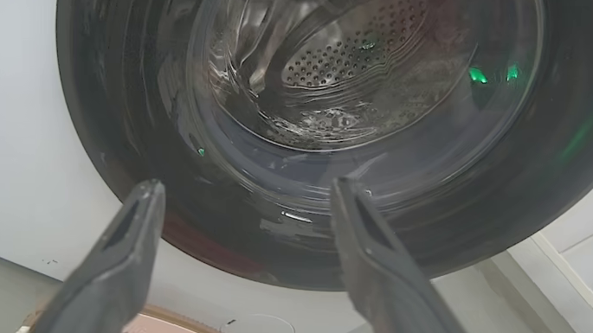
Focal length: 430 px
For this image, determine the depth of the point at (x=192, y=117).
413 mm

Can you tell how far the point at (x=410, y=95) is from the camera?
469 mm

Say the depth of the point at (x=190, y=296).
595 mm

